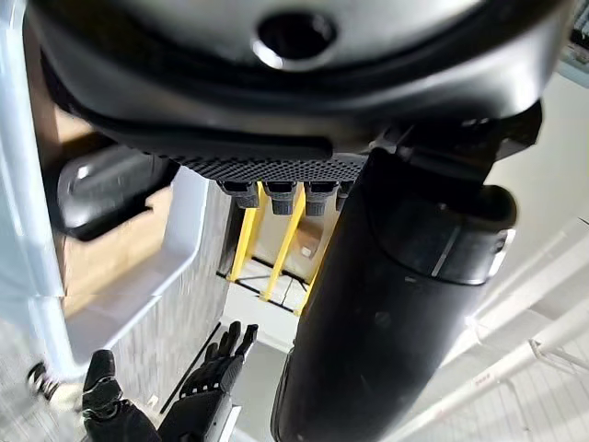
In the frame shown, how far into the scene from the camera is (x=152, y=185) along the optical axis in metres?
0.546

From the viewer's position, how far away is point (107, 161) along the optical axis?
1.406 feet

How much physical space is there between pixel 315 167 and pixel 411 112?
0.043 m

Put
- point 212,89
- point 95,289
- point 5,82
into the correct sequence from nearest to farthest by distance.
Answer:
1. point 212,89
2. point 5,82
3. point 95,289

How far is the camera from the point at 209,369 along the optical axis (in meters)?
0.392

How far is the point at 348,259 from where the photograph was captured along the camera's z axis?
2.55 inches

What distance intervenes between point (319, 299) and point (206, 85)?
5.5 centimetres

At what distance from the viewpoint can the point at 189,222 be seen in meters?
0.757

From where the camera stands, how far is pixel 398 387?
2.87 inches

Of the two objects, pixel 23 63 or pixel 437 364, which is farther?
pixel 23 63

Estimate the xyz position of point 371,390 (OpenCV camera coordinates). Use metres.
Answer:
(0.017, 0.043, 0.075)

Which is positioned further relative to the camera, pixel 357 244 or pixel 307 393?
pixel 307 393

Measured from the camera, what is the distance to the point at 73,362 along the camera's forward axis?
17.82 inches

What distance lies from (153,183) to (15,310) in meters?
0.290

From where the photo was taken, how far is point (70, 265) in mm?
484

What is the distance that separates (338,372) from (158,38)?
0.081 m

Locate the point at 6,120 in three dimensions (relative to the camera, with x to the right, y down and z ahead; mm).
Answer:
(-278, -103, 253)

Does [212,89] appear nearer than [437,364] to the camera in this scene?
Yes

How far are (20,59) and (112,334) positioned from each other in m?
0.477

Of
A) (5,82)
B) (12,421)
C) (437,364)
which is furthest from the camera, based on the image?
(12,421)

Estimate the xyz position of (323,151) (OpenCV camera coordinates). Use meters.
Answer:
(0.004, -0.018, 0.061)

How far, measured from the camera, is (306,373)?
0.265 feet

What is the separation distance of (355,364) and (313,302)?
19 mm
